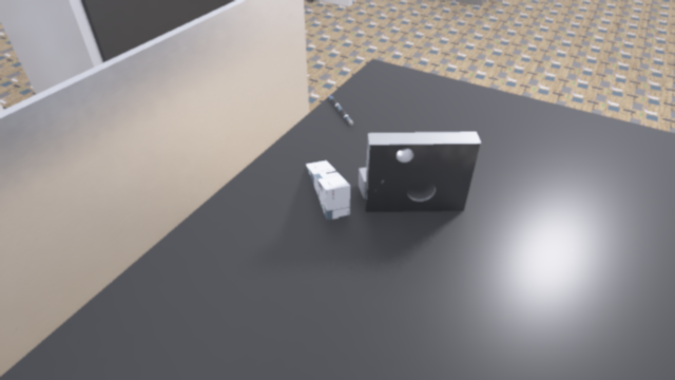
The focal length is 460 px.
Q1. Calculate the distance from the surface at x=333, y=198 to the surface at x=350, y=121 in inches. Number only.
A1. 12.7

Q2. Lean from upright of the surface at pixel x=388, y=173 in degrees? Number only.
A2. 0

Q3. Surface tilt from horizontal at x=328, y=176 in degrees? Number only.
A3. 23

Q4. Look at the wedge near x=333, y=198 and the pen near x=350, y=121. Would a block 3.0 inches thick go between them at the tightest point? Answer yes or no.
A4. yes

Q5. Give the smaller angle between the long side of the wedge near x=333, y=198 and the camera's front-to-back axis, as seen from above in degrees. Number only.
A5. 16

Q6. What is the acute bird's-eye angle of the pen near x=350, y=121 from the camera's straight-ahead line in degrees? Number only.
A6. 22

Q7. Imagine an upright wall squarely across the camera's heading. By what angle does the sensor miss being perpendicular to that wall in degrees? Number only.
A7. 49

